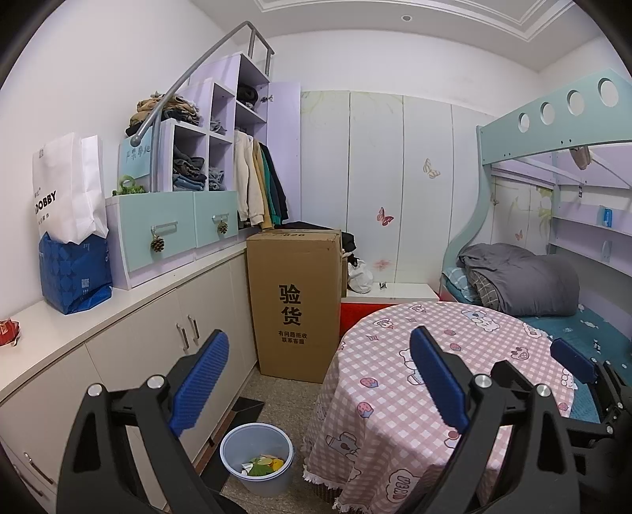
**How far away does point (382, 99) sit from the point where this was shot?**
Maybe 4.9 ft.

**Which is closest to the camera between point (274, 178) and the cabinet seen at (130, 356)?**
The cabinet seen at (130, 356) is the nearer one.

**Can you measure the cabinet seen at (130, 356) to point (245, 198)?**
Straight line: 3.2 ft.

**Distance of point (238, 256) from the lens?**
About 3.7 ft.

